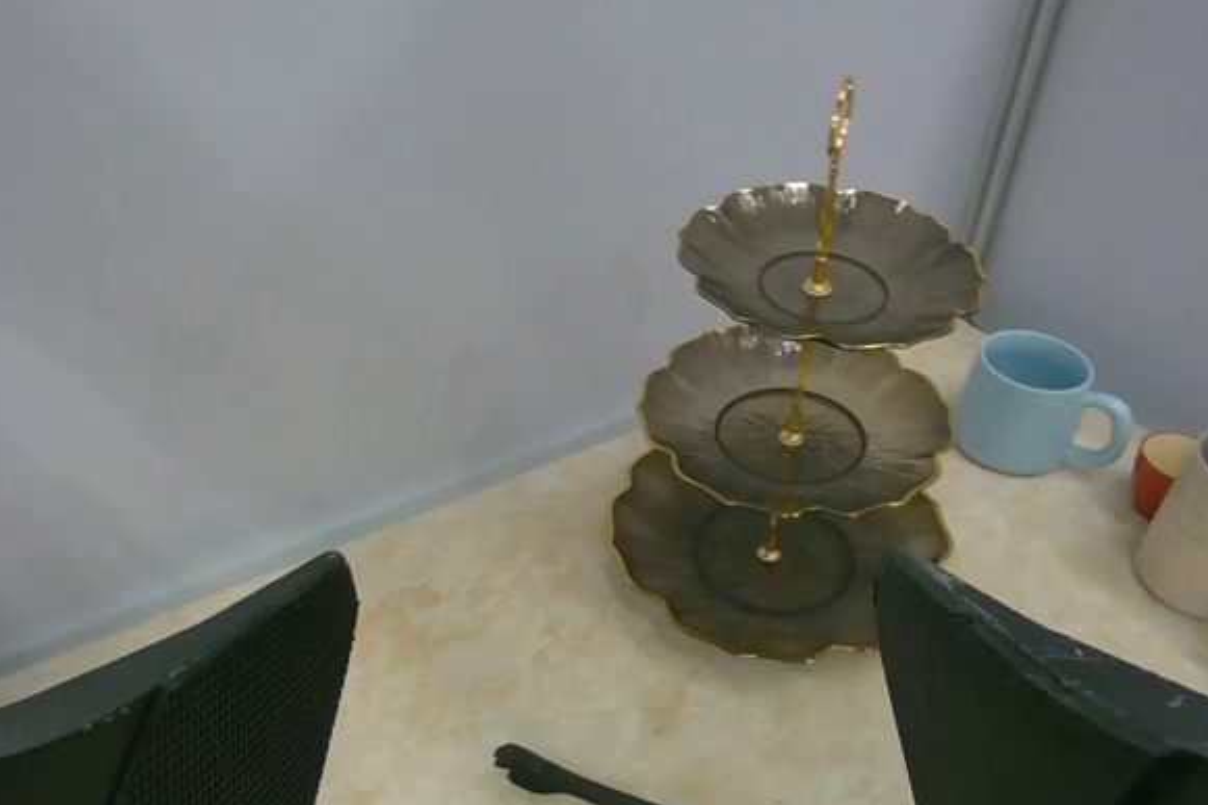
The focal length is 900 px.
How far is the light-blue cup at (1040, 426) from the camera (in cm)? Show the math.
True size ≈ 11.8 cm
Edge pixels: (1024, 475), (1068, 345)
Size in pixels = √((1068 − 1024)² + (475 − 345)²) = 137 px
Distance from the camera = focal length × true size / size in pixels = 900 × 11.8 / 137 = 77.5 cm
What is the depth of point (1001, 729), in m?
0.10
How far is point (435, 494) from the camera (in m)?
0.75
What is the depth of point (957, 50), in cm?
80.4
